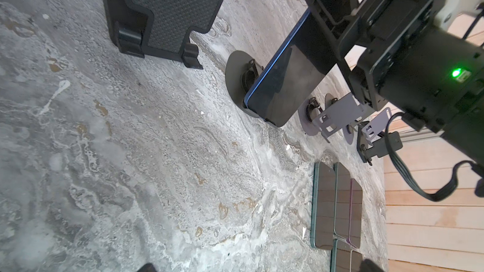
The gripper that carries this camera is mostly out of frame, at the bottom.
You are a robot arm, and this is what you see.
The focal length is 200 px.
<question>How would you describe where the blue phone is, relative to the fingers, on all three gripper axes? Answer in a sentence.</question>
<answer>From the current fingertip position, the blue phone is reached by moving 48 millimetres right, 72 millimetres up and 175 millimetres forward.</answer>
